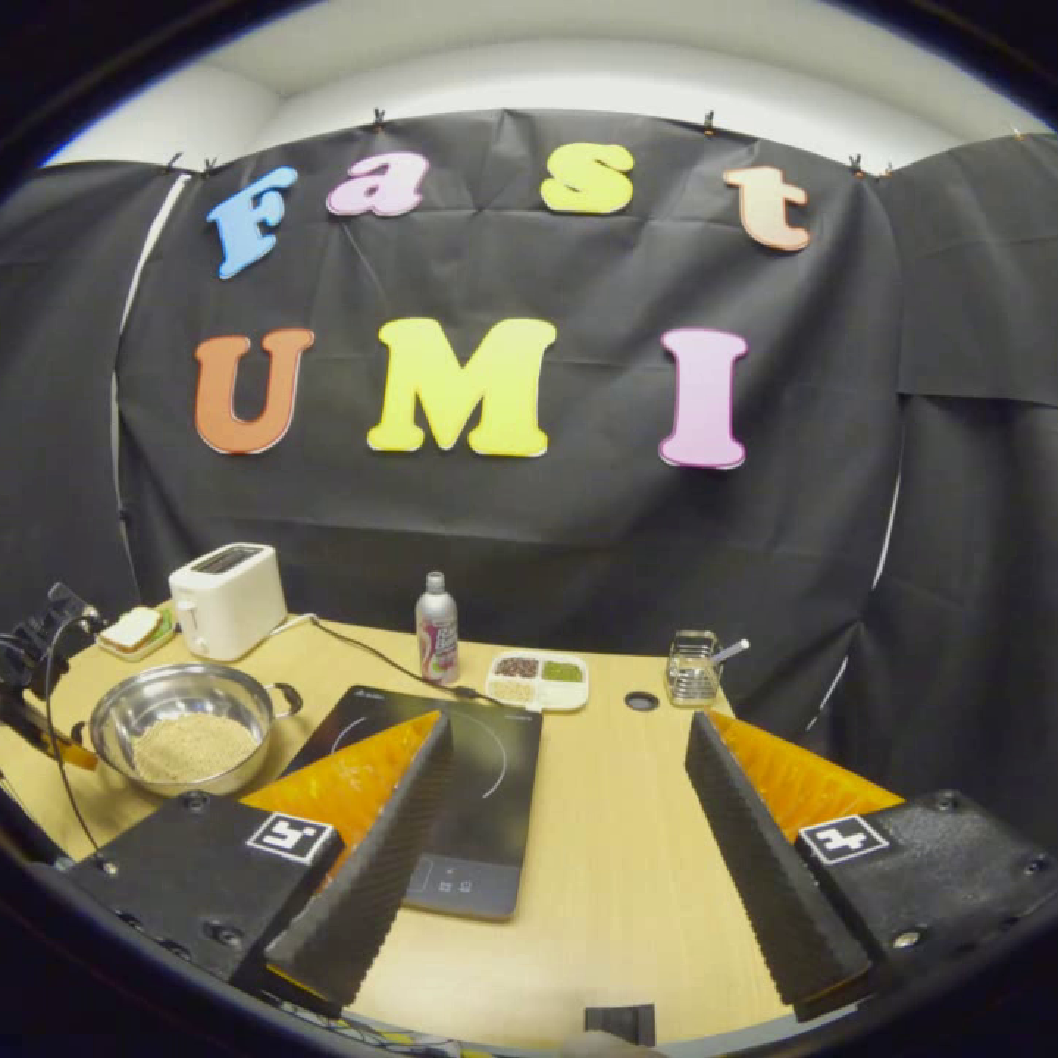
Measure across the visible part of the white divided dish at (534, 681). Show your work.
Actual span ~ 16.1 cm
Edges: (485, 681), (587, 681)
Apparent span = 587 - 485 = 102 px
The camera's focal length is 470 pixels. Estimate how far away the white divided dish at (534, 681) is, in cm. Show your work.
Depth = focal length * actual span / apparent span = 470 * 16.1 / 102 = 74.2 cm
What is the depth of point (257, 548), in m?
0.766
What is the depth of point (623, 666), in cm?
79.3
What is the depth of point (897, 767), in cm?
68.4
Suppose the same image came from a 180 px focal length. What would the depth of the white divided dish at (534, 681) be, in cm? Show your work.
Depth = focal length * actual span / apparent span = 180 * 16.1 / 102 = 28.4 cm
